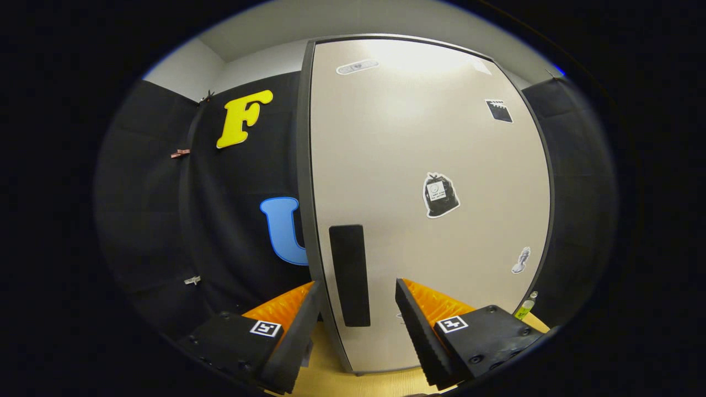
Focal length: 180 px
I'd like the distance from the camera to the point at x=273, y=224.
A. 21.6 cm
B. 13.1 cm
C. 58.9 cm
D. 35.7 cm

C

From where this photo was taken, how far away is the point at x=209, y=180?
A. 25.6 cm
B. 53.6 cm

B

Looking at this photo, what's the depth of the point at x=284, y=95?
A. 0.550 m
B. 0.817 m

A

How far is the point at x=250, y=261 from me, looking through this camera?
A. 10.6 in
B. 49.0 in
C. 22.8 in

C

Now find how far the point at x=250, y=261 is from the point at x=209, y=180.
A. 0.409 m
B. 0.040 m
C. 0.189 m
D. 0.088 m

A

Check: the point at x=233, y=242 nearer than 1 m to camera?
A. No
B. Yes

B

